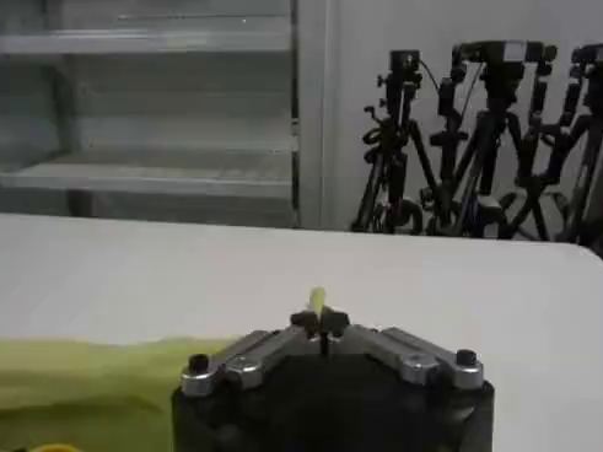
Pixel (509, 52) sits 101.7 cm from the camera.
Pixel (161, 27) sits 135.6 cm from the camera.
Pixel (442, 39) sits 139.2 cm from the camera.
